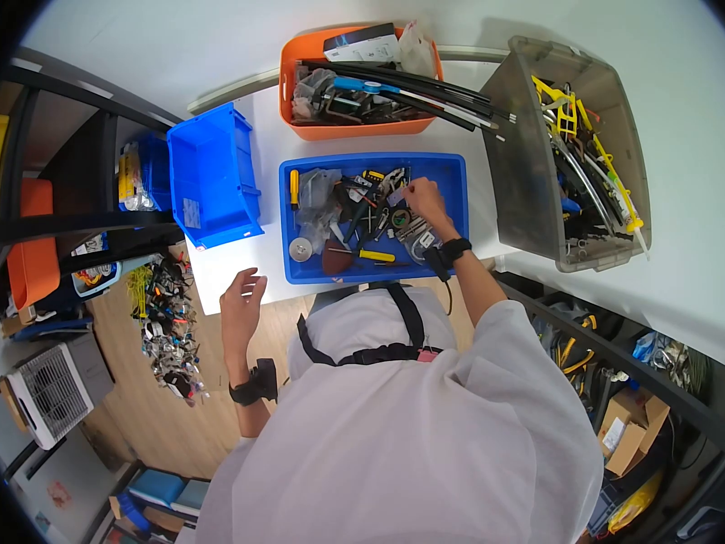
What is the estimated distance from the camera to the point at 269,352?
154.7cm

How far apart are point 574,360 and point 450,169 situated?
3.200 feet

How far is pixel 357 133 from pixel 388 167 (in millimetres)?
115

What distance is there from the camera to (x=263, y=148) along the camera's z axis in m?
0.654

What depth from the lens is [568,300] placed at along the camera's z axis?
35.76 inches

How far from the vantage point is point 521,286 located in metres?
1.334

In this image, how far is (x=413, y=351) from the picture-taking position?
17.07 inches

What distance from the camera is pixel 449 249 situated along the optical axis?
1.625 feet

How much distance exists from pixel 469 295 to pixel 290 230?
423 mm

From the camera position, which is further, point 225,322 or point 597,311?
point 597,311

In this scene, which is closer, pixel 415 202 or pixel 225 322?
pixel 225 322

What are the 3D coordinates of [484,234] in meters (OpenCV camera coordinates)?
(0.341, -0.105, 0.726)

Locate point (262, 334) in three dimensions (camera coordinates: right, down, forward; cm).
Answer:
(-59.1, 36.6, 153.2)

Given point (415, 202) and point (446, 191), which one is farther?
point (446, 191)

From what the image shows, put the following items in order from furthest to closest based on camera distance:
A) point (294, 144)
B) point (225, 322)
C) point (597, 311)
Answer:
1. point (597, 311)
2. point (294, 144)
3. point (225, 322)

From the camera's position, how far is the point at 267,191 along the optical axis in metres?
0.677

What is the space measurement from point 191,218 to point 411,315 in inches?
22.85

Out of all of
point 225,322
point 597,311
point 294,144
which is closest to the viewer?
point 225,322

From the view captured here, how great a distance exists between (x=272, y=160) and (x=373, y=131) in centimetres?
27.0

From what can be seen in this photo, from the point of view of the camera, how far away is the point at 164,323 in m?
1.398

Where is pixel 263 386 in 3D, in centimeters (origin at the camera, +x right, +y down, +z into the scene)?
(-16.0, 18.1, 39.7)

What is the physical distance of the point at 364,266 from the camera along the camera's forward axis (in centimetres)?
69.9

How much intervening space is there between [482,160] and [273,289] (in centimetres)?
66.5
